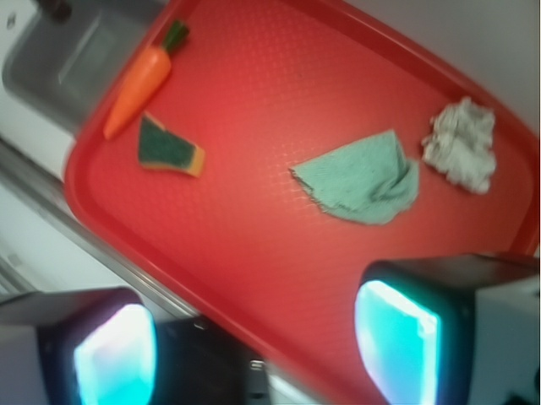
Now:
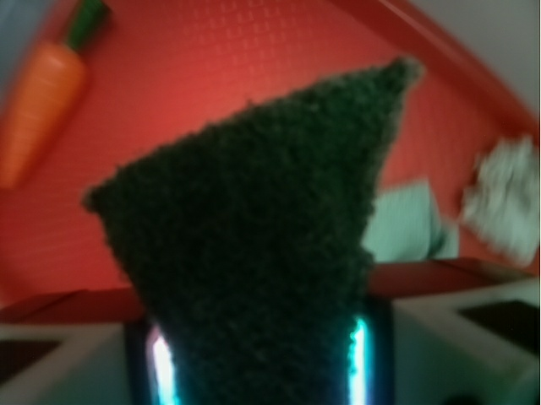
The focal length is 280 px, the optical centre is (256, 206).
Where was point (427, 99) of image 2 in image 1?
[391, 81]
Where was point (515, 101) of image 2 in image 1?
[456, 78]
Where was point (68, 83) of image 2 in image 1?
[158, 71]
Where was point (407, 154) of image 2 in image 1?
[380, 116]
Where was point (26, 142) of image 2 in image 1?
[127, 107]
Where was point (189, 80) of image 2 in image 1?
[236, 71]
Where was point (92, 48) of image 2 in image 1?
[174, 52]
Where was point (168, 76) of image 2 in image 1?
[222, 68]
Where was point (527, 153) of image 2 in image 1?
[470, 113]
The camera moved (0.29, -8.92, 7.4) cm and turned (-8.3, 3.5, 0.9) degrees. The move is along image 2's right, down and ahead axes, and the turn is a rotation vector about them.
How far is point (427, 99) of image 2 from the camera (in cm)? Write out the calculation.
Same point in image 1: (391, 81)
Lens distortion: too large to triangulate
Depth ≈ 16.8 cm
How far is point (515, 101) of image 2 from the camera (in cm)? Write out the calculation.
Same point in image 1: (456, 78)
Lens distortion: too large to triangulate
Depth ≈ 16.1 cm
